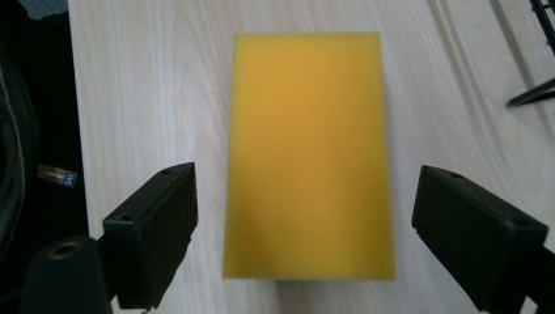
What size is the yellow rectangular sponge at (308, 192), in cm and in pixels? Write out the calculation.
Physical size ≈ 10.9 cm
Opposite edges: (308, 34), (308, 279)
Size in pixels = 279 − 34 = 245 px
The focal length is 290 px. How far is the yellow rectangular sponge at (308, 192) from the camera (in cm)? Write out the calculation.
Distance from the camera = focal length × physical size ÷ size in pixels = 290 × 10.9 ÷ 245 = 12.9 cm
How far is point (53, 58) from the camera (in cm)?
28.1
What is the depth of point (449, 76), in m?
0.16
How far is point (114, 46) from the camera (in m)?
0.18
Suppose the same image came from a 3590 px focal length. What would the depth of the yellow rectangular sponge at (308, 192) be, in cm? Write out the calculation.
Distance from the camera = focal length × physical size ÷ size in pixels = 3590 × 10.9 ÷ 245 = 159.7 cm
